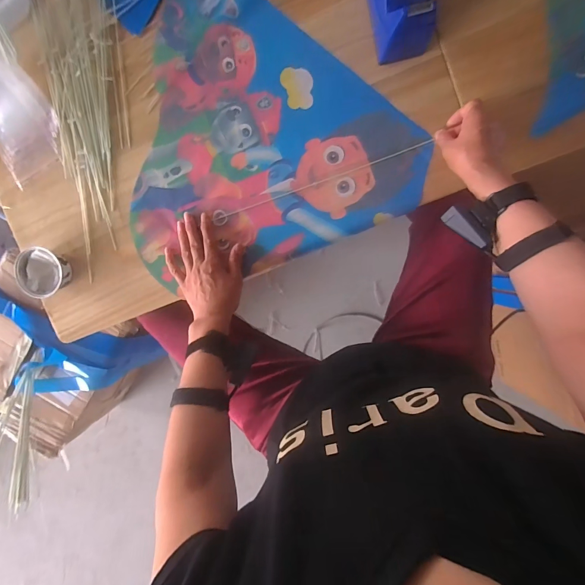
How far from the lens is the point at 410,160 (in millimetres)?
552

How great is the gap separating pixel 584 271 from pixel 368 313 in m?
0.81

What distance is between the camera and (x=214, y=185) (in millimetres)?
562

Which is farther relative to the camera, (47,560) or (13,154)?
(47,560)

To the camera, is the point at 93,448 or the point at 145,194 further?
the point at 93,448

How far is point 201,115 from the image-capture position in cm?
55.9

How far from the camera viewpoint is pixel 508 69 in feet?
1.78

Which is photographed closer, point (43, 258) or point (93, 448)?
point (43, 258)

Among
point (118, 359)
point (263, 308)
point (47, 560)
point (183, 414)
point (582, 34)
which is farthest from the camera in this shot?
point (47, 560)

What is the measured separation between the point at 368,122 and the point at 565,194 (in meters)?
1.05

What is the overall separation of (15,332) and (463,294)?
3.404 ft

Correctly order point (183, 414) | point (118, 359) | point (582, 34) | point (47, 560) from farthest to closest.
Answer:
point (47, 560) > point (118, 359) > point (582, 34) > point (183, 414)

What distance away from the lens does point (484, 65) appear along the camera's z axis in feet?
1.80

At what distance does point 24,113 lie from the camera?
56.3 centimetres

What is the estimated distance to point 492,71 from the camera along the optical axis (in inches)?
21.54

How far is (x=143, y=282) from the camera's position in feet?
1.92

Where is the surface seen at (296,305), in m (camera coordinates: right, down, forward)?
(0.015, 0.044, 1.137)

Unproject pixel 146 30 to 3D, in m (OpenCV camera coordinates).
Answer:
(-0.242, -0.435, 0.549)

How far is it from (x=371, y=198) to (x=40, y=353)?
86.2 cm

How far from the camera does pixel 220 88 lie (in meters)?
0.56

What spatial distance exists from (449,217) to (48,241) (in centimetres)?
65.6

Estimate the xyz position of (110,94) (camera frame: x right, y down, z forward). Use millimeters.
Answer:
(-306, -334, 557)

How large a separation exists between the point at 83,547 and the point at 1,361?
94.1 centimetres
